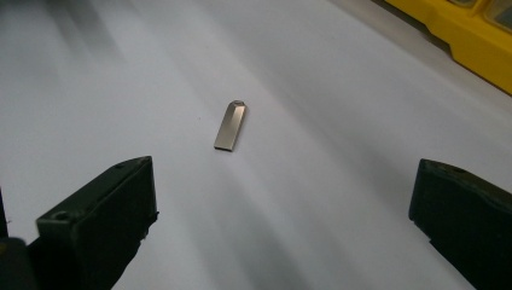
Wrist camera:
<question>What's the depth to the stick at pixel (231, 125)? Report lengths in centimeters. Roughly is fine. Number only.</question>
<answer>18</answer>
